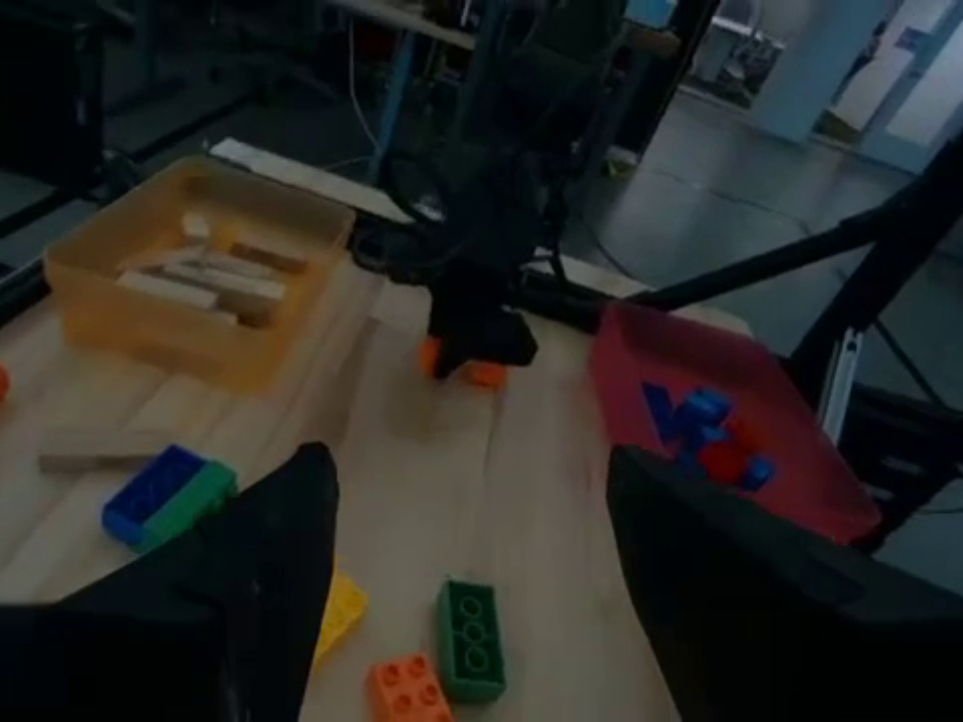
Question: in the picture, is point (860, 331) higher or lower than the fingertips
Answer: Point (860, 331) is higher in the picture.

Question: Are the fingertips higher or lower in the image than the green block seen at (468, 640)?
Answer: In the image, the fingertips appear higher than the green block seen at (468, 640).

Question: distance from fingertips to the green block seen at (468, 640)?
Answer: The gap is 29.4 cm.

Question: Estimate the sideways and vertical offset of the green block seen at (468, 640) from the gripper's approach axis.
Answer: The in-plane displacement from the gripper axis to the green block seen at (468, 640) amounts to 1.6 cm to the right and 21.7 cm down.

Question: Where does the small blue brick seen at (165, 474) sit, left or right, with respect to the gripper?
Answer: Left.

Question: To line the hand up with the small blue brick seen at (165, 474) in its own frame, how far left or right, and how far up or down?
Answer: Shift 16.9 cm to the left and 14.3 cm down.

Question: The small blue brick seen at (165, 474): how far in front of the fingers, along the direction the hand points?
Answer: It's 25.5 cm.

